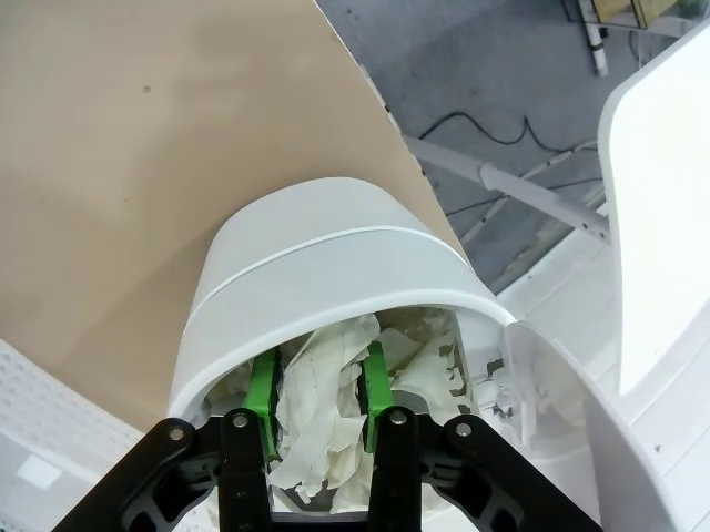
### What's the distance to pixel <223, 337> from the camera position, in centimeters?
about 11.7 cm

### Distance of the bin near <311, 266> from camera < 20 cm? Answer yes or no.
yes

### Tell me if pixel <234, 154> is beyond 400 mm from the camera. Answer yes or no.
no

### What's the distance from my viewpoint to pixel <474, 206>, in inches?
about 55.1 in

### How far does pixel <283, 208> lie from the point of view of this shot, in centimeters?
about 18.5 cm

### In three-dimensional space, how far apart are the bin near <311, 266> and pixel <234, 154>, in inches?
about 4.2 in

